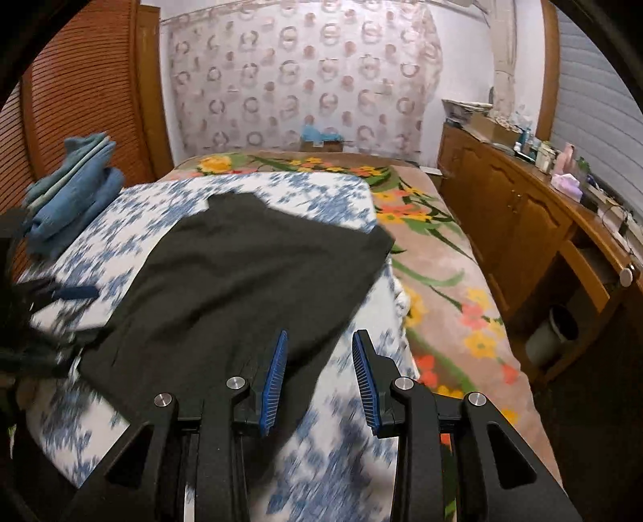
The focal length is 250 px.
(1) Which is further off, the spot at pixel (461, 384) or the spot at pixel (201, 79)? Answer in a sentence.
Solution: As for the spot at pixel (461, 384) and the spot at pixel (201, 79), the farther away is the spot at pixel (201, 79).
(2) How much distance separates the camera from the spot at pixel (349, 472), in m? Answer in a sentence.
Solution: The depth of the spot at pixel (349, 472) is 0.116 meters.
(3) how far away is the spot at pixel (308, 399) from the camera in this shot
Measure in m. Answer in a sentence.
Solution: The depth of the spot at pixel (308, 399) is 0.149 meters.
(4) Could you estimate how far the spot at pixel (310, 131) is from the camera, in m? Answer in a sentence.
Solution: In this image, the depth of the spot at pixel (310, 131) is roughly 1.787 meters.
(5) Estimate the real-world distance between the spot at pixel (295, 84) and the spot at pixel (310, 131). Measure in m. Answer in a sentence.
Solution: Measured point to point, the spot at pixel (295, 84) and the spot at pixel (310, 131) are 0.433 meters apart.
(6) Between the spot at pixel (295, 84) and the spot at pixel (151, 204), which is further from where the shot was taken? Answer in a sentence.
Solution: Comparing the spot at pixel (151, 204) with the spot at pixel (295, 84), the object at greater depth is the spot at pixel (295, 84).
